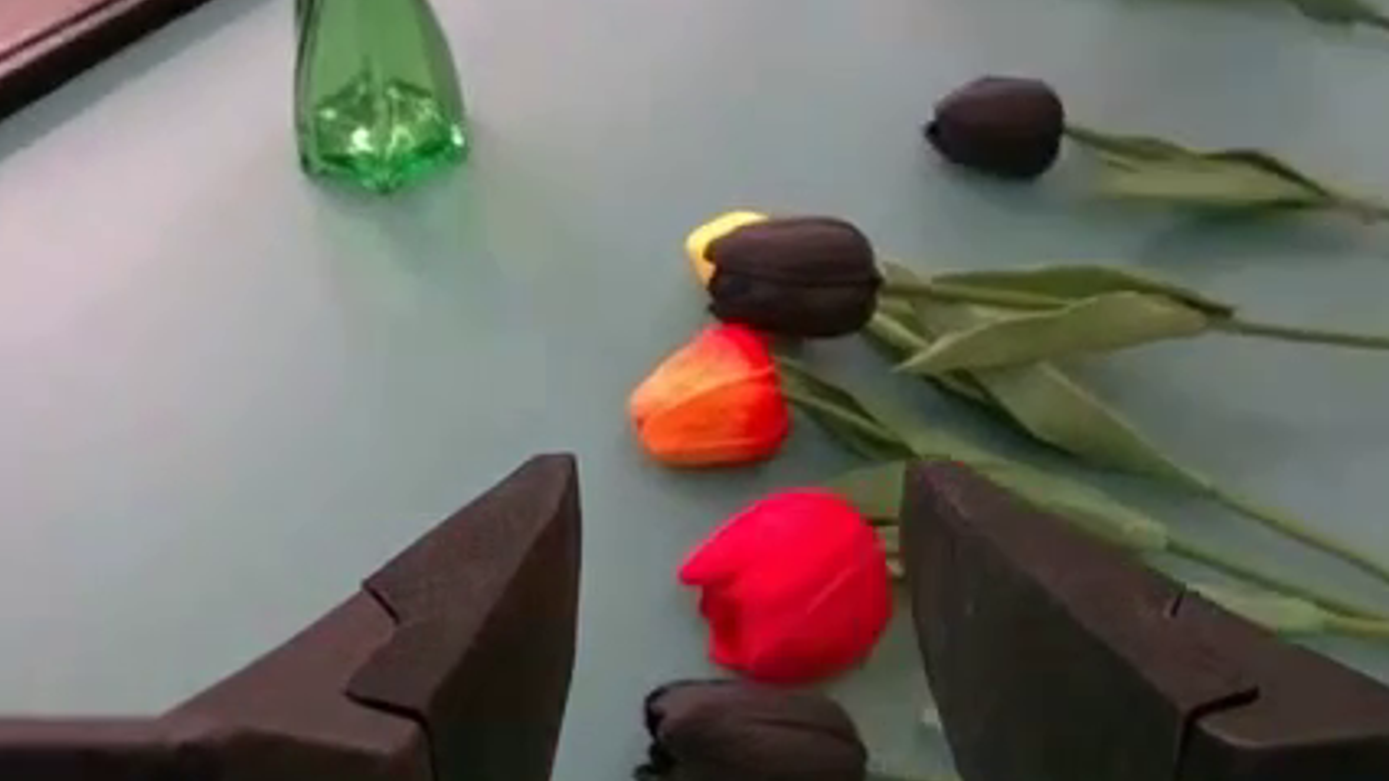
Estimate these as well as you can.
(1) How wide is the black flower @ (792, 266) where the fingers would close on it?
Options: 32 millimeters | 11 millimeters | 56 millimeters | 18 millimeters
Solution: 32 millimeters
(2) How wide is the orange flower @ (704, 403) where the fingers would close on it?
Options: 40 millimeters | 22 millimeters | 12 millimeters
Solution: 40 millimeters
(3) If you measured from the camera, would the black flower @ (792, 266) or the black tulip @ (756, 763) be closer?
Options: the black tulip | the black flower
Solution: the black tulip
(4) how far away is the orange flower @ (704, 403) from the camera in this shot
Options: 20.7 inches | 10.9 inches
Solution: 10.9 inches
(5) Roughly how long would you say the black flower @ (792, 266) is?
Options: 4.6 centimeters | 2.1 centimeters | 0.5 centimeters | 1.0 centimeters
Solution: 4.6 centimeters
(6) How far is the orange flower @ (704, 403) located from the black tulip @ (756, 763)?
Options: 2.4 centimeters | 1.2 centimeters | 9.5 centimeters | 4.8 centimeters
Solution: 9.5 centimeters
